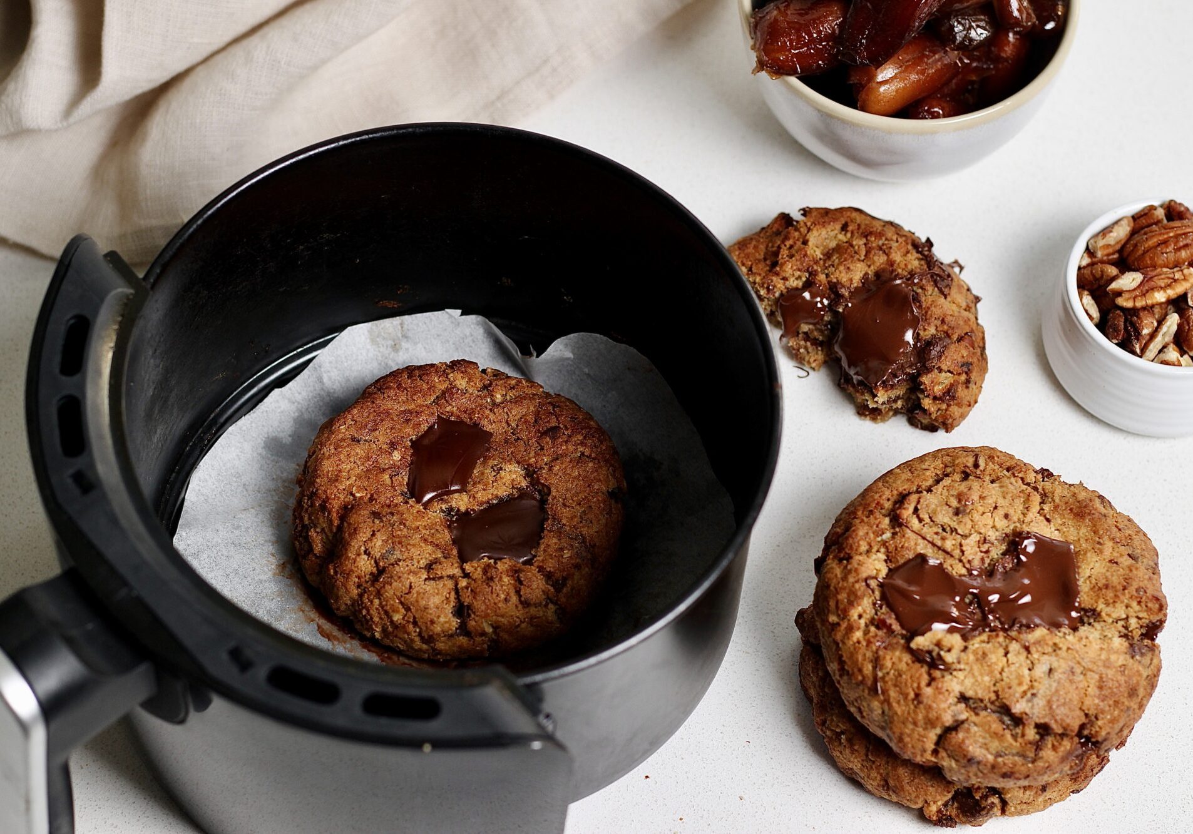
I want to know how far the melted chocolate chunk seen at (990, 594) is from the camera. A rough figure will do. 0.50 m
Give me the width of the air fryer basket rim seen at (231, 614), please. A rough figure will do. 0.17 m
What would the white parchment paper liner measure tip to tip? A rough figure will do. 0.15 m
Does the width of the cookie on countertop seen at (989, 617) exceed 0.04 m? yes
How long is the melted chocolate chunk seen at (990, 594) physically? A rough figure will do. 0.05 m
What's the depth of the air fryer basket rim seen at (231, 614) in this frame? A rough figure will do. 0.42 m
